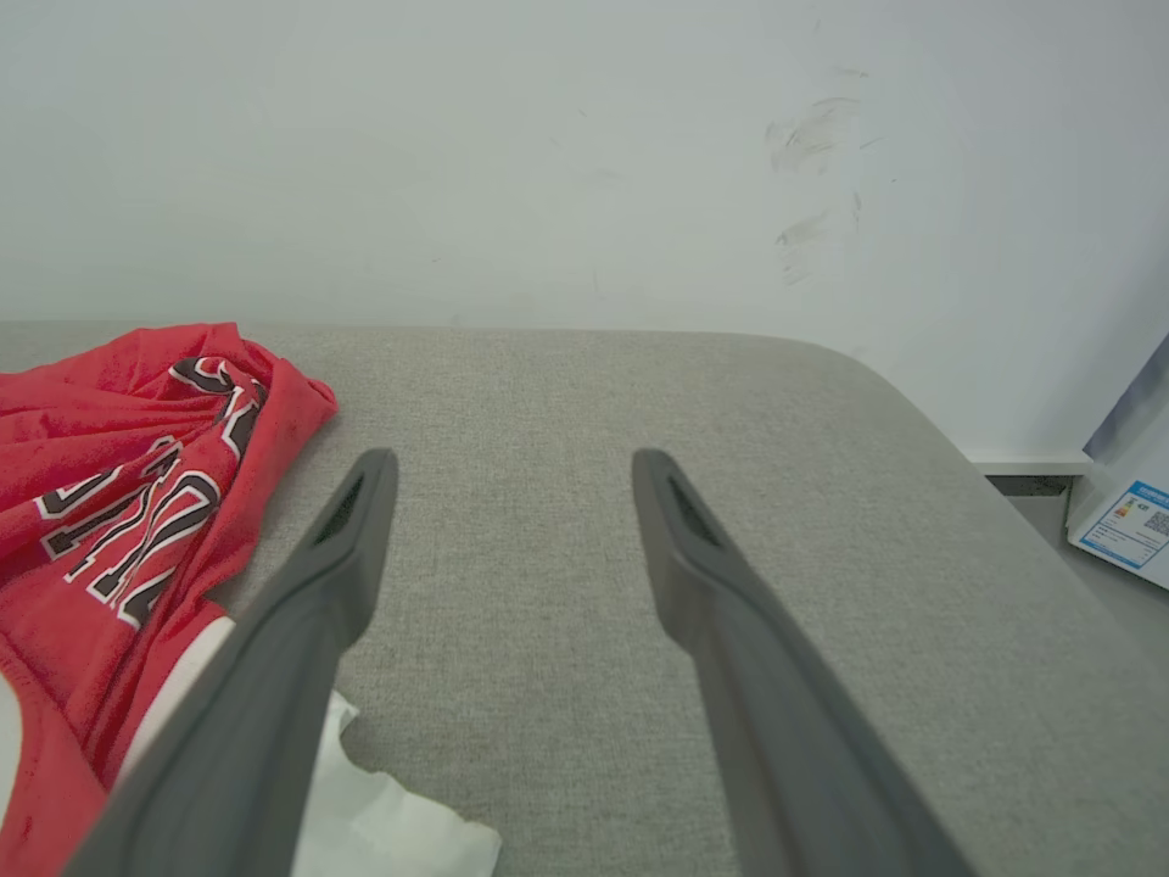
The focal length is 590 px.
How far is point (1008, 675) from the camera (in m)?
0.23
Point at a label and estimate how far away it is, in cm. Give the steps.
Position in the image: (1137, 523)
Opposite edges: (1115, 501), (1160, 550)
Size in the image = sqrt((1160 - 1115)^2 + (550 - 501)^2) = 67 px
Real size ≈ 8.0 cm
Distance from the camera = focal length * real size / size in the image = 590 * 8.0 / 67 = 70.4 cm
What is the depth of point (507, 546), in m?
0.26
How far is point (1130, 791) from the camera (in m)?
0.19
